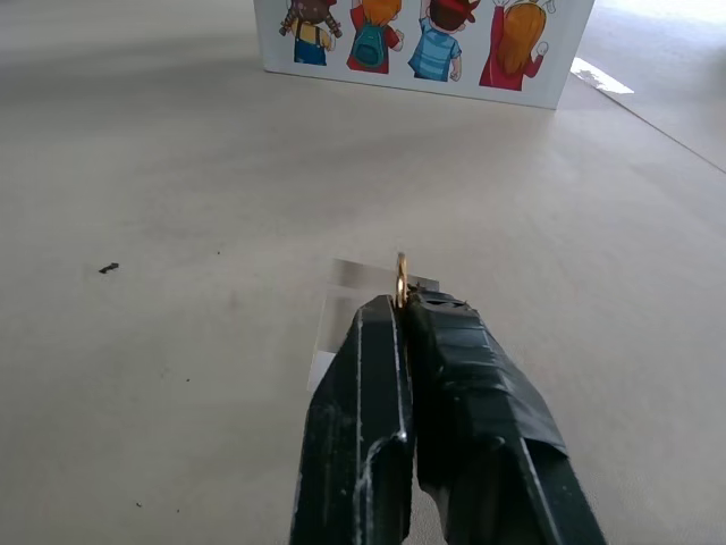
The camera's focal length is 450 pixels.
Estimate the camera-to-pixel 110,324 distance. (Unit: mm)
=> 137mm
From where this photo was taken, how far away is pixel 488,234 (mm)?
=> 168mm
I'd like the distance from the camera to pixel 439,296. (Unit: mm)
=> 92mm
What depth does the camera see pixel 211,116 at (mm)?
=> 230mm
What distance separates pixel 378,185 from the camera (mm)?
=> 189mm
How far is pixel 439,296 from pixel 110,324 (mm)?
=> 104mm
